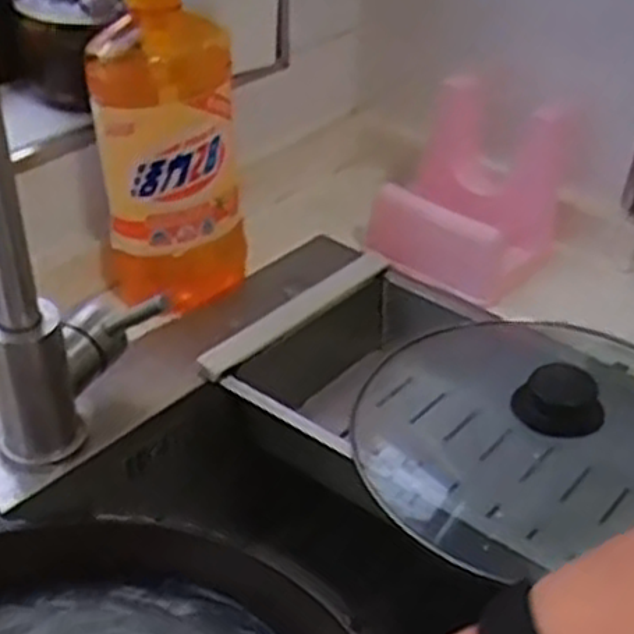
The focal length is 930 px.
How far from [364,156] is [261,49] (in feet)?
0.60

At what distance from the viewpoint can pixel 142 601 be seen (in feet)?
1.73

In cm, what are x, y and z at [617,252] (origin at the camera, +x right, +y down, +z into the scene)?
(26.0, -5.5, 80.5)

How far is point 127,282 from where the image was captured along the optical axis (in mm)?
728

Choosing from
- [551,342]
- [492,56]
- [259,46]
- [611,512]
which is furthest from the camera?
[492,56]

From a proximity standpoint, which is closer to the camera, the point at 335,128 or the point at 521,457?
the point at 521,457

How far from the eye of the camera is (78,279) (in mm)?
745

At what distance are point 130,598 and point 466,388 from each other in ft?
1.03

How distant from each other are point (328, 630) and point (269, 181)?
509 millimetres

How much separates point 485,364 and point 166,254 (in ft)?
0.83

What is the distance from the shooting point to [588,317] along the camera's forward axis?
71.7cm

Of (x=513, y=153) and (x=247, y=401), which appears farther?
(x=513, y=153)

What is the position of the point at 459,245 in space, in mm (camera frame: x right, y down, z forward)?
(114, -56, 751)

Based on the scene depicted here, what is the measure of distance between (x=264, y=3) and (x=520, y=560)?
1.591 feet

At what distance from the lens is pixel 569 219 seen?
2.637 feet

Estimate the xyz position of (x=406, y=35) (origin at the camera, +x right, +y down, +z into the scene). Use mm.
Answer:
(84, -261, 902)

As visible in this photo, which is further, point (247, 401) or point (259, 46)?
point (259, 46)

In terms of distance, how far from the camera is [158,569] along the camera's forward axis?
534mm

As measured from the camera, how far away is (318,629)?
0.49 metres

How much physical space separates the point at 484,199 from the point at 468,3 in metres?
0.18

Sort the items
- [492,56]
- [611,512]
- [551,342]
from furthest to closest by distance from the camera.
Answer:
1. [492,56]
2. [551,342]
3. [611,512]

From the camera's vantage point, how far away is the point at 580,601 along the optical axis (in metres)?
0.31

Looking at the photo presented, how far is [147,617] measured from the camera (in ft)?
1.72
